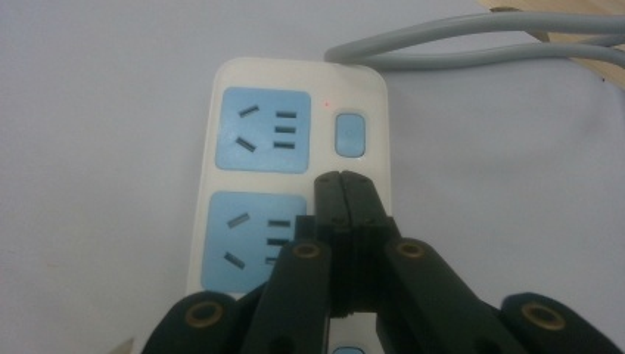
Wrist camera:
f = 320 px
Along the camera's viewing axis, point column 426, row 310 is 2.1 inches out.
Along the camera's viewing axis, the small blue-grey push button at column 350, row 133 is 4.9 inches out.
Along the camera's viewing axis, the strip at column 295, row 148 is 4.8 inches out.
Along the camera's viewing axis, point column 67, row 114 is 5.9 inches out.
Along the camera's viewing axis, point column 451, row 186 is 6.0 inches out.
